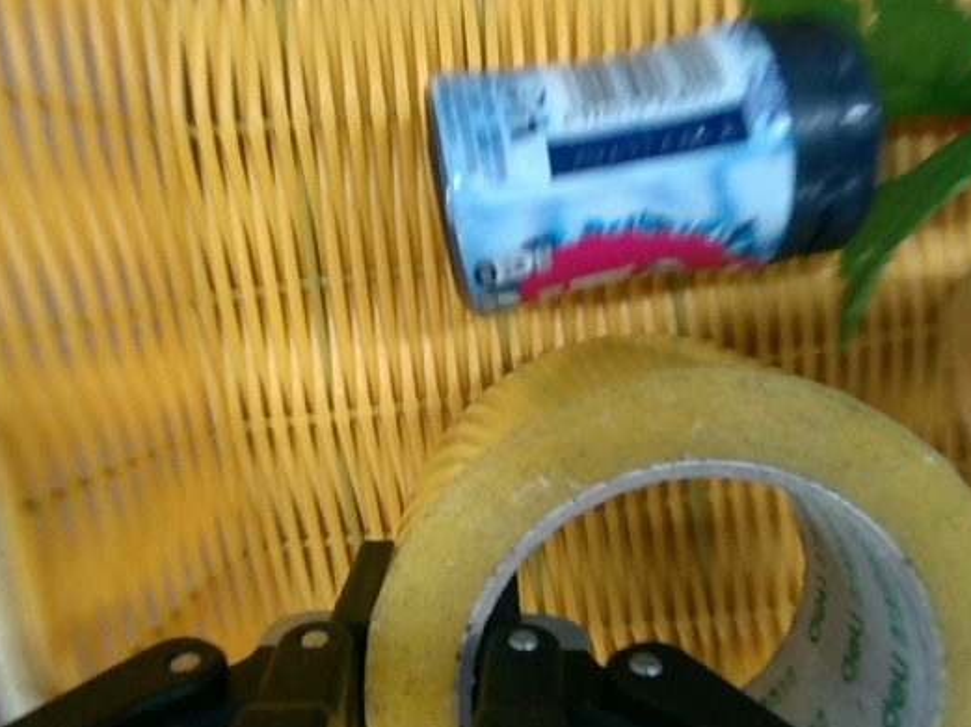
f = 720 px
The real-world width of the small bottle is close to 0.040 m.
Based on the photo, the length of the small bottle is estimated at 0.079 m.
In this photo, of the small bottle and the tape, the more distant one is the tape.
